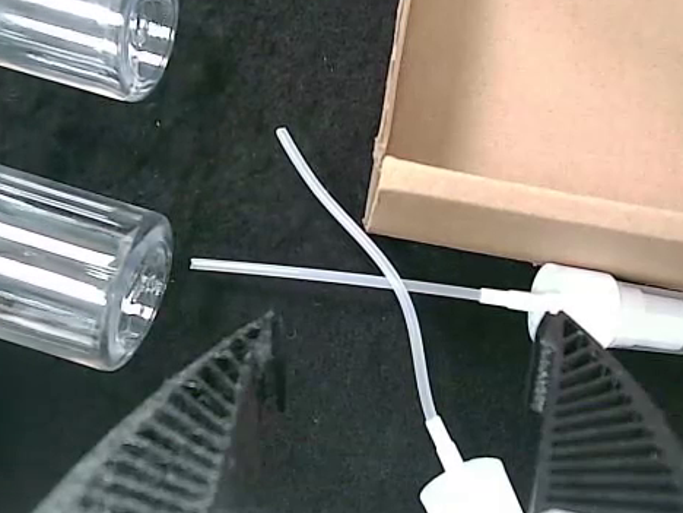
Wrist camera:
Camera distance of the spot at pixel [511, 192]? Reply in plain English. I'd say 14.3 centimetres.
Is distance camera to the spot at pixel [326, 31] smaller than 43 centimetres? Yes
Of the two, the spot at pixel [172, 358] and the spot at pixel [577, 491], which one is farther back? Reply in plain English. Probably the spot at pixel [172, 358].
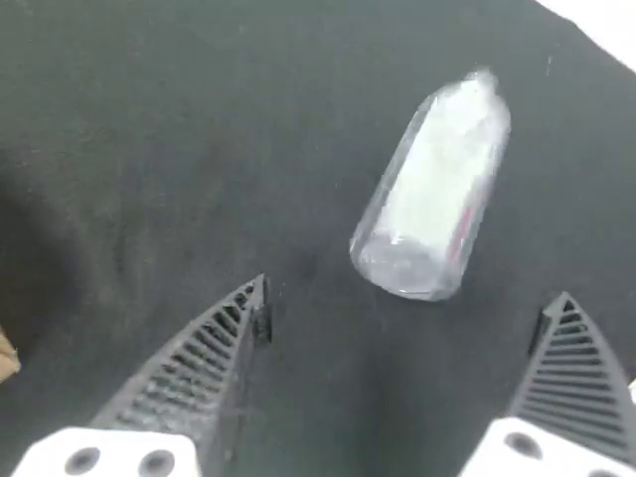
Camera distance of the spot at pixel [108, 72]? Reply in plain English. I'd say 22.9 centimetres.
Is distance camera to the spot at pixel [196, 157] smaller than 34 centimetres? Yes
Of the two, the spot at pixel [318, 446] and the spot at pixel [392, 17], which one is farther back? Reply in plain English. Probably the spot at pixel [392, 17].
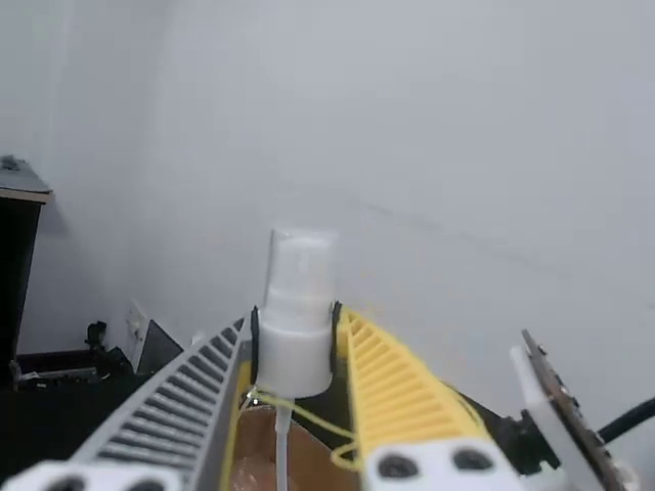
Camera distance of the spot at pixel [118, 215]? Reply in plain English. I'd say 112.7 centimetres.
Is distance camera to the spot at pixel [113, 121] smaller than 200 centimetres? Yes
Of the two, the spot at pixel [455, 372] and the spot at pixel [173, 163], which one is farther back? Reply in plain English. Probably the spot at pixel [173, 163].
